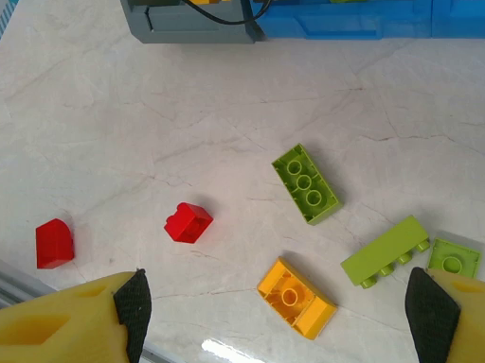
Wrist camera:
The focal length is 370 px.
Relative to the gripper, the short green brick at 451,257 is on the right.
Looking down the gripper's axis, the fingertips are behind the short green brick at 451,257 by 13.6 cm.
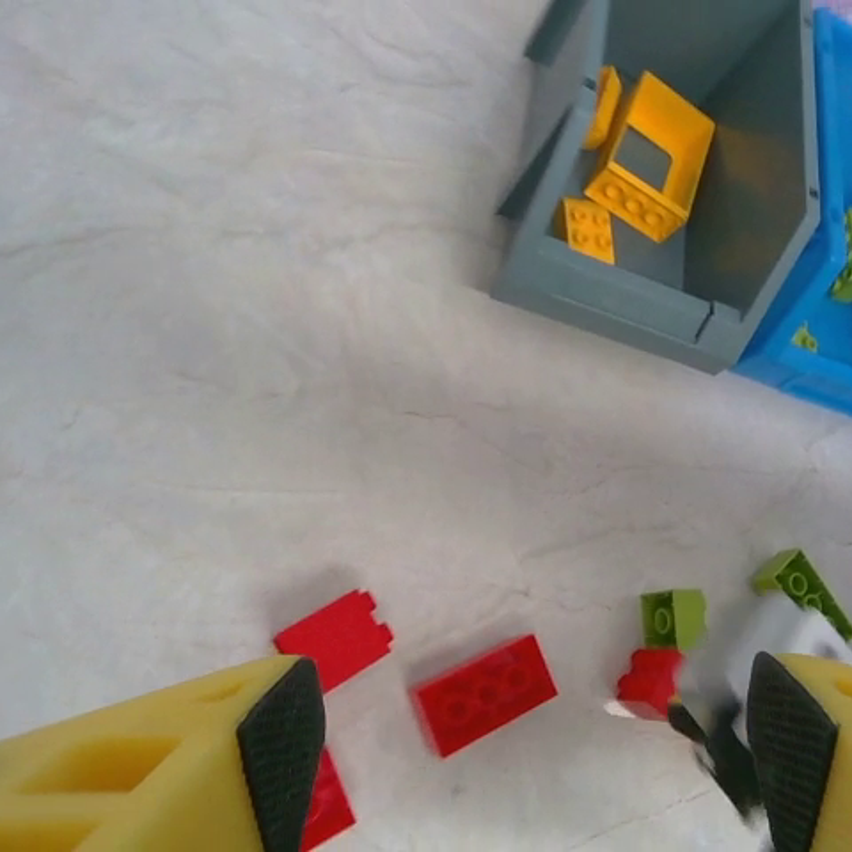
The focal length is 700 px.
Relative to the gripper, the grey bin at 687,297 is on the right.
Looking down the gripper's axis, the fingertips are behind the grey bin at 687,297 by 32.3 cm.
